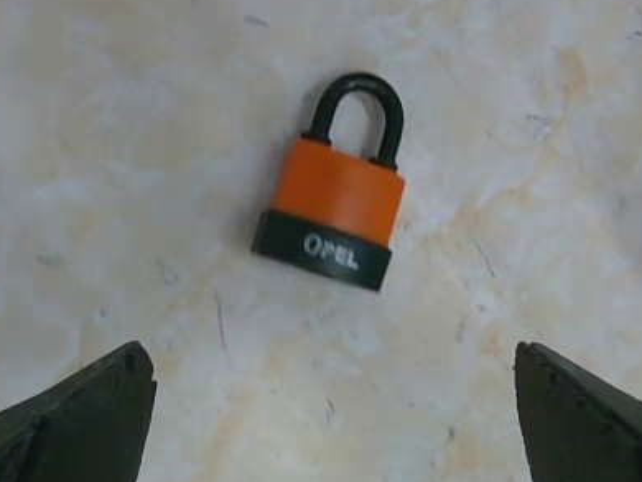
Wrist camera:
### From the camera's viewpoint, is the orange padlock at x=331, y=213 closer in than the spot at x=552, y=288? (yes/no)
Yes.

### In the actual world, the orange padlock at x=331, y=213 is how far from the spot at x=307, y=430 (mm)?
87 millimetres.

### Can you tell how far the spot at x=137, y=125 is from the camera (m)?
0.216 metres.

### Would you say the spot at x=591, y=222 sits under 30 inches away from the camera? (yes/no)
Yes.

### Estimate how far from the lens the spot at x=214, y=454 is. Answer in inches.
9.2 inches.

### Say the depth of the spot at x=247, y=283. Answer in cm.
23.0 centimetres.

